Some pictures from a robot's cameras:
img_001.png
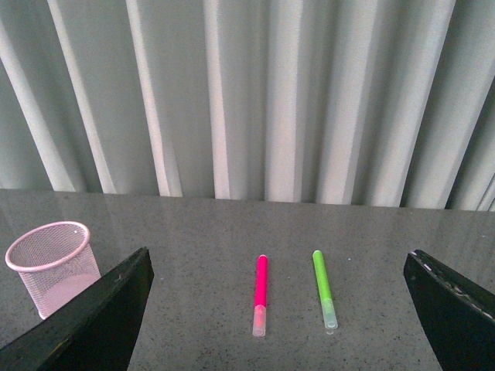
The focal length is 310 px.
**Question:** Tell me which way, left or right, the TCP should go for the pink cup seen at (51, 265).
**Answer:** left

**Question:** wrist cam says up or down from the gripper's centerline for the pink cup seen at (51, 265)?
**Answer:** down

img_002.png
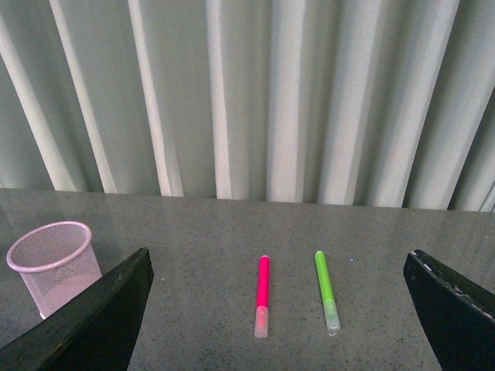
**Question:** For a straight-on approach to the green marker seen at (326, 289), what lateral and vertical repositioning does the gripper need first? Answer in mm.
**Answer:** 100 to the right / 264 down

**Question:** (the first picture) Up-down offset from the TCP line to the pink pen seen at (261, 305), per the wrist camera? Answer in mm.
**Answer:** 267 down

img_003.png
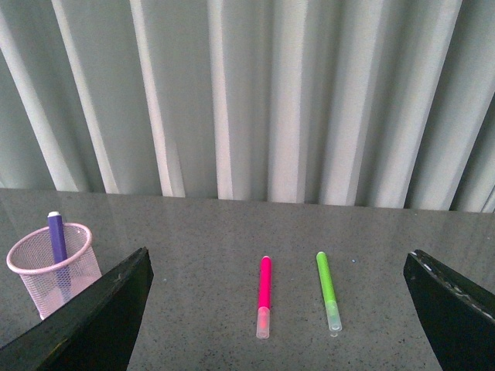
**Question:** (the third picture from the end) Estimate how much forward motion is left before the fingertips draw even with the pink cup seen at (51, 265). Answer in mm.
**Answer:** 163

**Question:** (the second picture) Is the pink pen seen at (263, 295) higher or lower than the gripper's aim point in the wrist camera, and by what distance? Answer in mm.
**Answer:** 265 down

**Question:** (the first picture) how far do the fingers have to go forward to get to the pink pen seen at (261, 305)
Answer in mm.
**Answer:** 199

